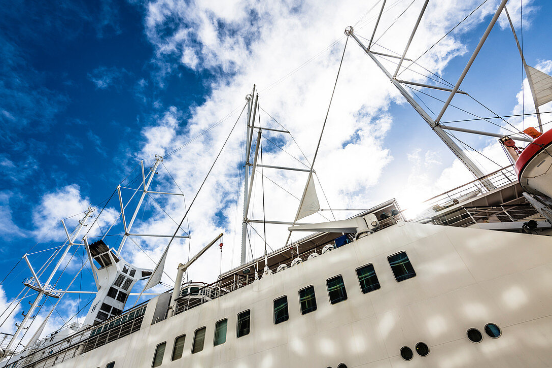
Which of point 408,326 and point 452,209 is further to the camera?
point 452,209

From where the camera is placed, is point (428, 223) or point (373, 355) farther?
point (428, 223)

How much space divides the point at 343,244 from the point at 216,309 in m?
6.07

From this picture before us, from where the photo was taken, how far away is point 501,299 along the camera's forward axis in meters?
6.71

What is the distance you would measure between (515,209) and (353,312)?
23.0 ft

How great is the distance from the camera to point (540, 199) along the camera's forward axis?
829 centimetres

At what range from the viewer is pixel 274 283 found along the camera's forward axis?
11100 millimetres

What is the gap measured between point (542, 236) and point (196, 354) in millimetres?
11950

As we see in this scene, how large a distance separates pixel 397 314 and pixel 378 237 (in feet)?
8.57

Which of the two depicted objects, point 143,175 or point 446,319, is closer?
point 446,319

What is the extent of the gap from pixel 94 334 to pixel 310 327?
15746 mm

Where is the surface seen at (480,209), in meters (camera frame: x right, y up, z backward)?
(7.55, -0.96, -10.31)

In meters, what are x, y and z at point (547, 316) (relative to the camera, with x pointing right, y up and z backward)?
(5.90, -2.90, -6.08)

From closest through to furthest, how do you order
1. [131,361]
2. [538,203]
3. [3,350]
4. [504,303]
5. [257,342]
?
[504,303], [538,203], [257,342], [131,361], [3,350]

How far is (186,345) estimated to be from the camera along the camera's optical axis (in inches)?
458

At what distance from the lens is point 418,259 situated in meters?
8.45

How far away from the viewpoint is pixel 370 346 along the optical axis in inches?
303

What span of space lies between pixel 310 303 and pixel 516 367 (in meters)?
5.43

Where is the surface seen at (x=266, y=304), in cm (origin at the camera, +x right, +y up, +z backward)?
(-38, -462, -1070)

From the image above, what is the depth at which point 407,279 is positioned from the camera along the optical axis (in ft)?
27.2

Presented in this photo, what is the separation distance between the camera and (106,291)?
73.3ft

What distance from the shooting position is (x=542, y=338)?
593 cm

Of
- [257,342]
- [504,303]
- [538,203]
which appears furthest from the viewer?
[257,342]
